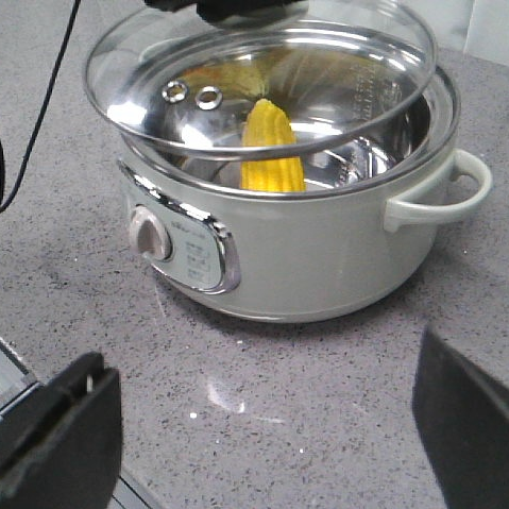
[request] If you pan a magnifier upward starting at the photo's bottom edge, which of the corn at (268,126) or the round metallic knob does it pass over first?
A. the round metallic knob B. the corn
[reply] A
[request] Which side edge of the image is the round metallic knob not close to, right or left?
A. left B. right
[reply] B
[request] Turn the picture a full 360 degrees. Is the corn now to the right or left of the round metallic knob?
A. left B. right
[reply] B
